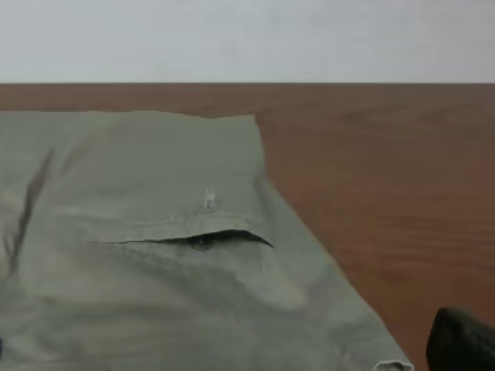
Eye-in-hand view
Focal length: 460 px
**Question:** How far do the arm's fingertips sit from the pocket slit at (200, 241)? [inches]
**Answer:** Around 6.5 in.

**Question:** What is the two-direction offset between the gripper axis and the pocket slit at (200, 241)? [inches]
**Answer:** Left: 0.1 in, down: 3.0 in.

